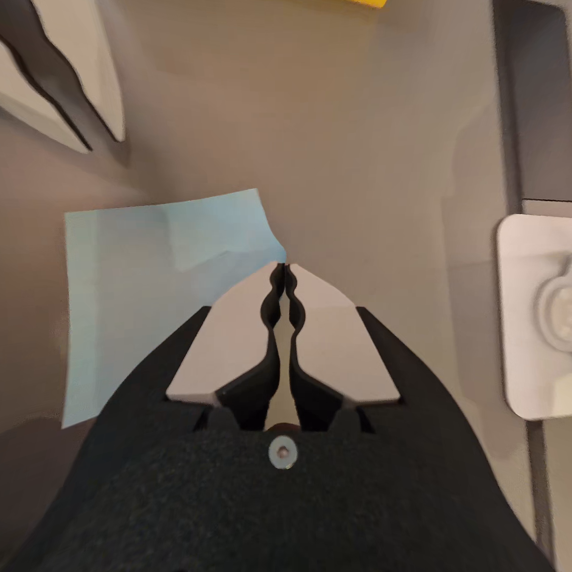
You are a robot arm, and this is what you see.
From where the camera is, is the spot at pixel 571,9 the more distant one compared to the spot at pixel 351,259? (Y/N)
Y.
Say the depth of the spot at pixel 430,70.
Around 26.9 cm.
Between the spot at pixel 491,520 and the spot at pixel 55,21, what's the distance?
Around 21.6 cm.
